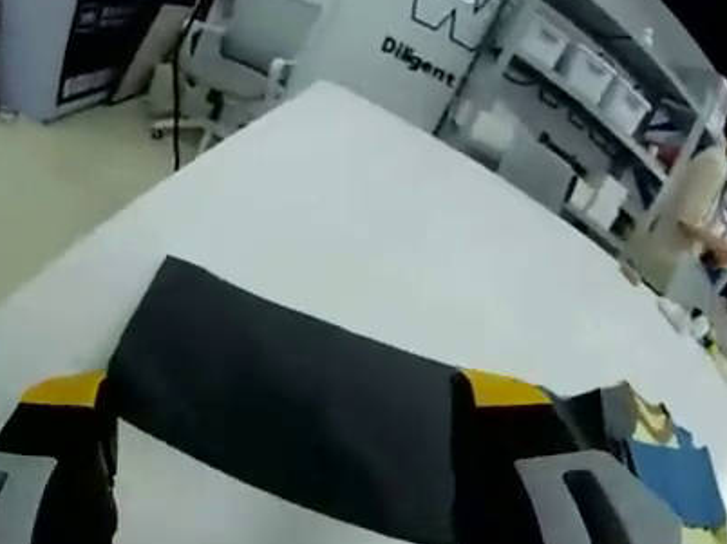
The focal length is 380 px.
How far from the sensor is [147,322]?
14.7cm

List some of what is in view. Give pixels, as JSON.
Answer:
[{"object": "blue garment", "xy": [671, 472]}]

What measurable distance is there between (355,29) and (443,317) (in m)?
2.367

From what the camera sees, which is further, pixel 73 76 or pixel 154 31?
pixel 154 31

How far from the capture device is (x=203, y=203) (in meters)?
0.240

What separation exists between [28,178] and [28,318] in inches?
62.03

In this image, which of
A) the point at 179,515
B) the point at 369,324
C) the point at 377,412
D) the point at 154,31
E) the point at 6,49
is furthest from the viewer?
the point at 154,31

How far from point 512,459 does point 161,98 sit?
248.9 cm

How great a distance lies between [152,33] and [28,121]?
831mm

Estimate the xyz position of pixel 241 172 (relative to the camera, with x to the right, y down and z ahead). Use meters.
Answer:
(-0.100, -0.081, 0.297)

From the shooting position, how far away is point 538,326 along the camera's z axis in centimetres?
36.5

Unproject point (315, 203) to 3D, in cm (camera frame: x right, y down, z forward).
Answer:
(-4.1, -5.9, 32.3)

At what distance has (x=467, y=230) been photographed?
0.472 metres

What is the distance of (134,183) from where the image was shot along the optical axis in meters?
1.427

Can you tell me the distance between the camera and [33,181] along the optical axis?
3.545ft

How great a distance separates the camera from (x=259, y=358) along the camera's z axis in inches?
6.71

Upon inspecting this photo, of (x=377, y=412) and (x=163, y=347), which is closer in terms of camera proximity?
(x=163, y=347)

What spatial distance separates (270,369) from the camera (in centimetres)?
16.9
